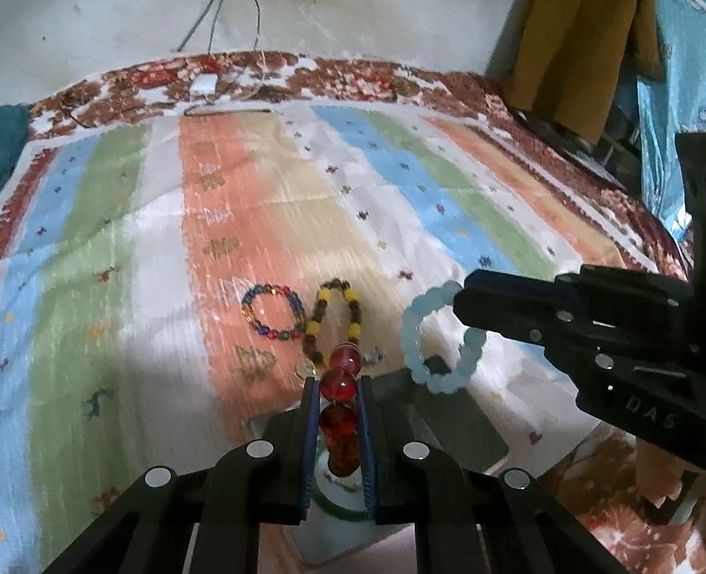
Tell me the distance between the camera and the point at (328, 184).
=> It's 476 mm away.
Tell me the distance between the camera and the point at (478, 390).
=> It's 273 mm away.
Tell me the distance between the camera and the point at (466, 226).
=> It's 479 mm away.
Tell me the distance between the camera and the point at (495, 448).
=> It's 180 mm away.
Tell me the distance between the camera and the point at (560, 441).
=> It's 219 mm away.
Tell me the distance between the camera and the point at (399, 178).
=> It's 520 mm away.
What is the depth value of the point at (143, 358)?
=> 233 mm.
